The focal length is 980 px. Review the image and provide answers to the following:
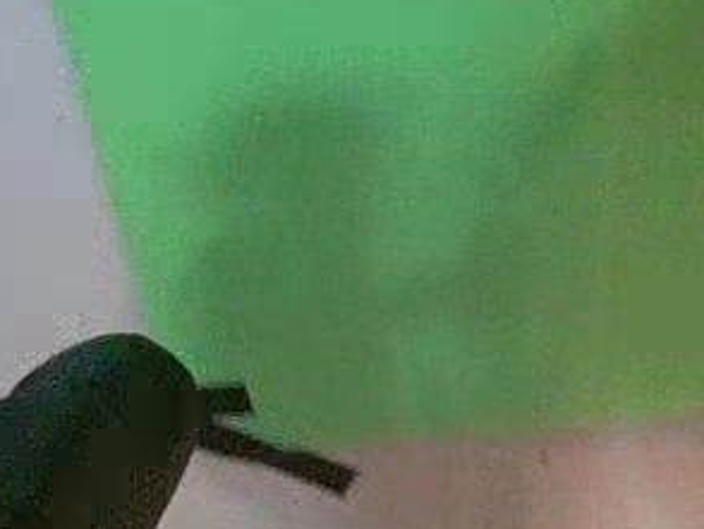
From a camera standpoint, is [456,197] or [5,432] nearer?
[5,432]

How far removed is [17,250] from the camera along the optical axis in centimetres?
33.9

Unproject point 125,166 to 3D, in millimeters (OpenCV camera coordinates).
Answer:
(-72, -31, 321)

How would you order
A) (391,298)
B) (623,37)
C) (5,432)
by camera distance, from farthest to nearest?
(391,298), (623,37), (5,432)

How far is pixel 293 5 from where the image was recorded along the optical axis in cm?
29.1

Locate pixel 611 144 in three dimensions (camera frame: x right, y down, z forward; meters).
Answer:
(0.084, -0.038, 0.314)

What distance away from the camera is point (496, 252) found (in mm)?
337

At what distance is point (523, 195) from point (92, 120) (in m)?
0.140

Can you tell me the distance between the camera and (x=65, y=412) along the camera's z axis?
8.0 centimetres

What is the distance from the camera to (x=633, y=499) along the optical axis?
40.7 centimetres

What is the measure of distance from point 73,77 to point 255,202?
6.8 centimetres

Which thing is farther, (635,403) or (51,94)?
(635,403)

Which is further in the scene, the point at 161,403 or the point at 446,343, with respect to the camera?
the point at 446,343

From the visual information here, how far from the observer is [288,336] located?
1.172ft

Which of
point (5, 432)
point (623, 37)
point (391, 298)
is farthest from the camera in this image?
point (391, 298)

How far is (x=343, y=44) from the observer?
0.297 m

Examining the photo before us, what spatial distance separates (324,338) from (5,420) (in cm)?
27.8

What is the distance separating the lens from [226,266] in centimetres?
34.1

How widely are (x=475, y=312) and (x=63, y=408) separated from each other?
0.279 metres

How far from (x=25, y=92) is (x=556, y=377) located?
0.690 ft

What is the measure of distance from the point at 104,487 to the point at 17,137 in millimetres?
255

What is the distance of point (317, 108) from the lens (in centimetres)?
30.9

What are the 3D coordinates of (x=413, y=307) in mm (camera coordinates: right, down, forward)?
(22, 16, 350)
